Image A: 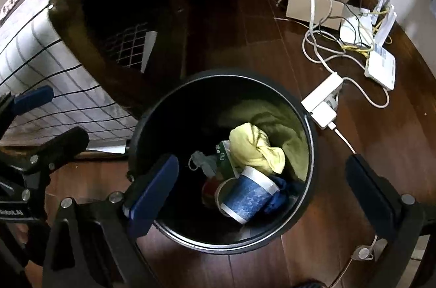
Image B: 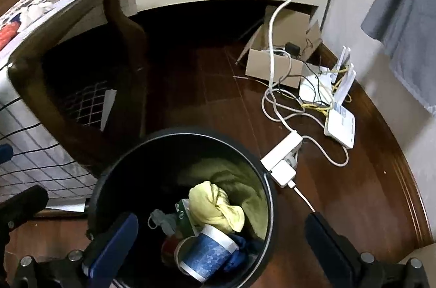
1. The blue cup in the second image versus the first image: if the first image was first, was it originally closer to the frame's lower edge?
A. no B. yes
A.
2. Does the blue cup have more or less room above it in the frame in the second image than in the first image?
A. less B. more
B.
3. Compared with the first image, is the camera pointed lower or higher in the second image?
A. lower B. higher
B.
